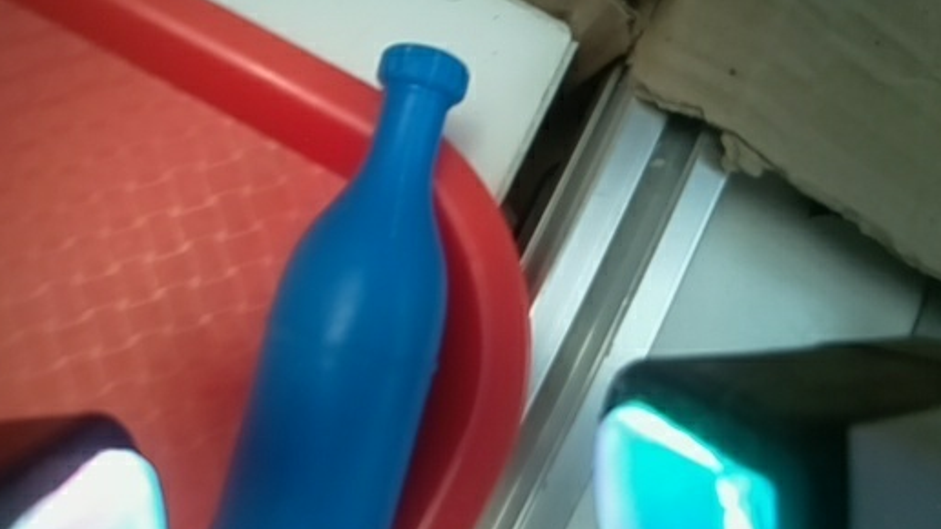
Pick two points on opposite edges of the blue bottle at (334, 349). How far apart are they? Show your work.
Real size ≈ 3.1 cm
Edge pixels: (266, 331), (433, 375)
Apparent size = √((433 − 266)² + (375 − 331)²) = 173 px
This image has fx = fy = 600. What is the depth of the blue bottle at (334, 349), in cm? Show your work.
Depth = focal length × real size ÷ apparent size = 600 × 3.1 ÷ 173 = 10.8 cm
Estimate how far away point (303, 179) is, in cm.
13.7
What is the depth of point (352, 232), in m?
0.11
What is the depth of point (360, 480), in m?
0.10
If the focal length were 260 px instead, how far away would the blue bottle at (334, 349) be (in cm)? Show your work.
Depth = focal length × real size ÷ apparent size = 260 × 3.1 ÷ 173 = 4.7 cm
